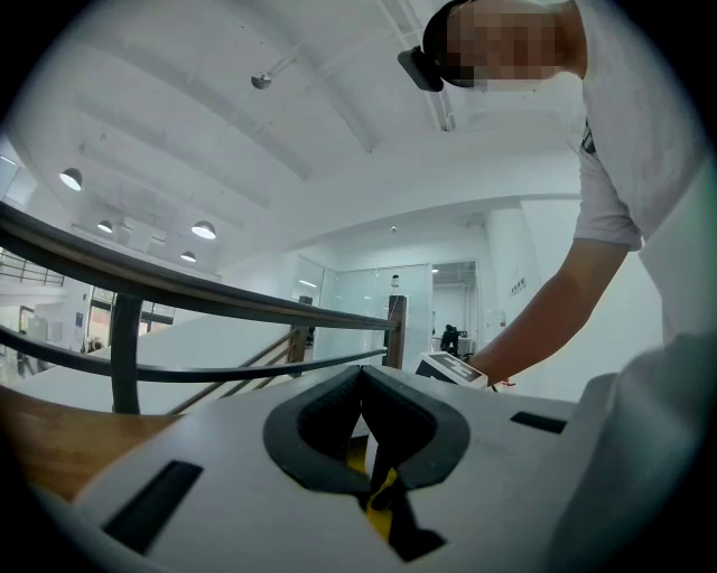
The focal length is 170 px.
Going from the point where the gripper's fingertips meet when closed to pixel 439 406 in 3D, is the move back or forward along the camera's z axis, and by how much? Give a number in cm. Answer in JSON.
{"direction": "back", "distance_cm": 5.2}

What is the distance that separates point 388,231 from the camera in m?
4.06

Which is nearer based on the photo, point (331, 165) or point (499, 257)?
point (499, 257)

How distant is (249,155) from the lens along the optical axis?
2.45 m

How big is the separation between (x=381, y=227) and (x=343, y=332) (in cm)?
258.3

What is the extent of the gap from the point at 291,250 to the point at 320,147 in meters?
2.05

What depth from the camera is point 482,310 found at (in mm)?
2818

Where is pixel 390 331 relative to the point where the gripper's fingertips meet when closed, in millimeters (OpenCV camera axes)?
(281, 390, 1471)

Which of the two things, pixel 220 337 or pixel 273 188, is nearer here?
pixel 220 337

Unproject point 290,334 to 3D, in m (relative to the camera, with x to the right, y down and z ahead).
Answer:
(-1.015, 0.707, 2.322)

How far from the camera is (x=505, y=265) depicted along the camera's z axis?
7.089ft

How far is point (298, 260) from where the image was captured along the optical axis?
3.67m

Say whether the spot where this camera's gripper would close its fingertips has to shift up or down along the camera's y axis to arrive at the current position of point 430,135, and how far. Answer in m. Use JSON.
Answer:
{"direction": "up", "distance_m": 2.366}

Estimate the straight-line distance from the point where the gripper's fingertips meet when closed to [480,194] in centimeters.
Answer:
218.3

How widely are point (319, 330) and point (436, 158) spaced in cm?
422.0

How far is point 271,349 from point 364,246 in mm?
3219

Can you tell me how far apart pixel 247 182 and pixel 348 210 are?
9.072 feet

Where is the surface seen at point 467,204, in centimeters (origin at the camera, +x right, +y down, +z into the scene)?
(119.0, -90.7, 158.9)

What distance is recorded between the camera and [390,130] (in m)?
2.17

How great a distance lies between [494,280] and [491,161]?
2.17 m

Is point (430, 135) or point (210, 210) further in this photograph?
point (210, 210)

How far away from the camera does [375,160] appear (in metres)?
2.41

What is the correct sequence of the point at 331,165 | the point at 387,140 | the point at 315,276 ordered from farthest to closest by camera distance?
the point at 315,276, the point at 331,165, the point at 387,140

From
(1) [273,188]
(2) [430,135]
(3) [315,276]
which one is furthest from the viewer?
(3) [315,276]

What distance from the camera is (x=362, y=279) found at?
427.6 cm

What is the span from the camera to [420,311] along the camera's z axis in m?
3.48

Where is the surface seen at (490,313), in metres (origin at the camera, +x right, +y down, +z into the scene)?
(2.272, 0.494, 2.526)
